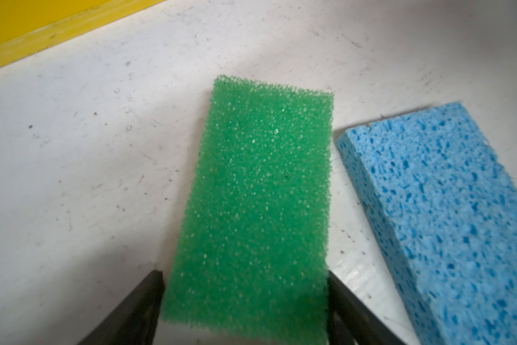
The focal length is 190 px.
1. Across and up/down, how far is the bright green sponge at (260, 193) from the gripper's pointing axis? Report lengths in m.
Right: 0.011 m, then up: 0.036 m.
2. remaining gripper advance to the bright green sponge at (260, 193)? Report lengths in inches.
Approx. 0.7 in.
